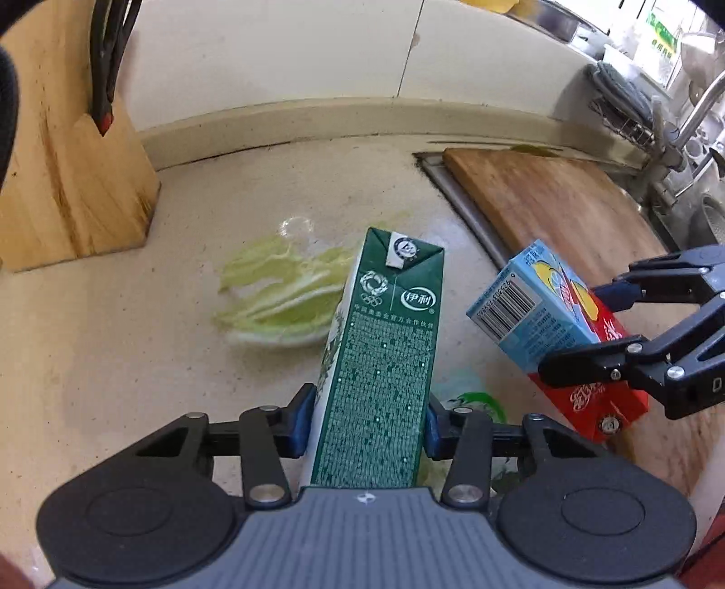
Q1. Pixel 604,100 is how far from the camera? No need to be exact.
A1. 0.31m, roughly.

Q2. Please report the distance between the lens and pixel 616,316. No need to be exact.
A2. Somewhere near 0.22m.

Q3. What distance is pixel 406,65 from the camera at? No need to be exact.
A3. It's about 0.27m away.

Q4. Find the distance between pixel 427,58 and the camera. No need to be exact.
A4. It's roughly 0.27m from the lens.

Q5. how far away is pixel 538,335 from the camera in this shot
No need to be exact.
A5. Close to 0.15m.

Q6. From the camera, how far is pixel 632,157? No need to be exact.
A6. The depth is 0.52m.

Q7. How far away from the viewer does pixel 110,407 sit? No need to be exact.
A7. Looks like 0.15m.

